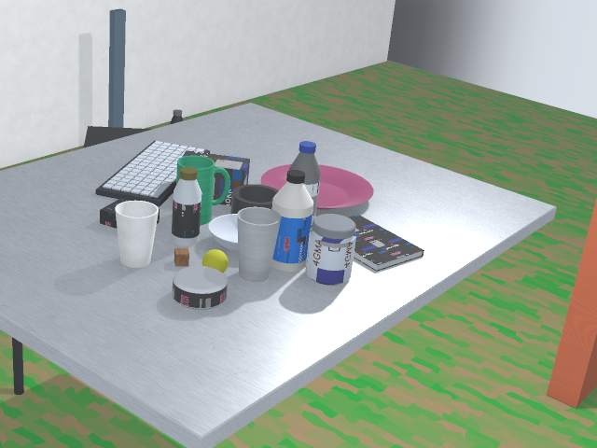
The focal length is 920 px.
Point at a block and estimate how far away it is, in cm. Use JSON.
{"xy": [181, 257], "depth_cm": 151.5}
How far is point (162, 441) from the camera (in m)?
2.531
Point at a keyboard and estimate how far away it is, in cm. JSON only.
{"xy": [147, 175], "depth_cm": 182.6}
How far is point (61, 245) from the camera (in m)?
1.549
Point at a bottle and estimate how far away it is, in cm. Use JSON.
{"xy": [187, 208], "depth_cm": 156.1}
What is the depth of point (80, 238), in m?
1.578
